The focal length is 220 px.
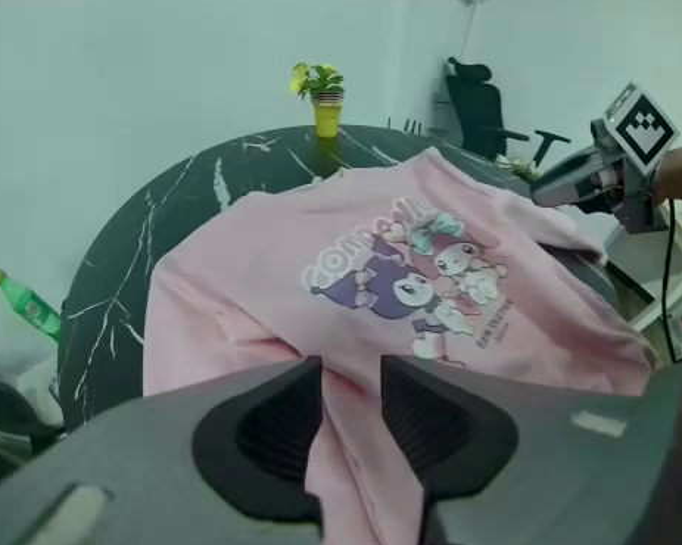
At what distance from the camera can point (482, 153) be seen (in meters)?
1.034

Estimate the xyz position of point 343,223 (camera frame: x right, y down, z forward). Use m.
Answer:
(0.003, -0.055, 0.242)

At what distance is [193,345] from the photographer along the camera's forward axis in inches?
5.68

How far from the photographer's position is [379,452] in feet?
0.356

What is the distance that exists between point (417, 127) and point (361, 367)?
1363 millimetres

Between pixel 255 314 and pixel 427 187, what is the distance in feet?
0.941

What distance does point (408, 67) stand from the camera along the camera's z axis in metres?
0.912

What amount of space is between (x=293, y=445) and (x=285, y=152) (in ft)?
1.472

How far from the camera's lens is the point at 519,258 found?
19.6 cm

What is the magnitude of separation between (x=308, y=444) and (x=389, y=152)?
46.7 cm

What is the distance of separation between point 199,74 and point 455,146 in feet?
2.498

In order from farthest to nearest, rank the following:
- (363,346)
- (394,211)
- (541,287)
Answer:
(394,211) → (541,287) → (363,346)

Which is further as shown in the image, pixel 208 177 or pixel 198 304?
pixel 208 177

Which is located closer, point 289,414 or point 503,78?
point 289,414

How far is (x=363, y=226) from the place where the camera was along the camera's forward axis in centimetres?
24.2

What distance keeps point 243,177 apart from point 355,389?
0.342 meters

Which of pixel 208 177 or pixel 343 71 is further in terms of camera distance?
pixel 343 71

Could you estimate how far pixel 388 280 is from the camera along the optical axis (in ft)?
0.642

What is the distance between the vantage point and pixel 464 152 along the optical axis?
44.8 centimetres

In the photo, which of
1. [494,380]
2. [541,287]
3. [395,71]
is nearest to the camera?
[494,380]

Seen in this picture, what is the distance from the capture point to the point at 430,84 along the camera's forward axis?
107.4cm

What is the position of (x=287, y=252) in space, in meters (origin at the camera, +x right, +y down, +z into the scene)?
(-0.052, -0.019, 0.212)

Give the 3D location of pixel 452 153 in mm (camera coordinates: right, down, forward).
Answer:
(259, -270, 434)
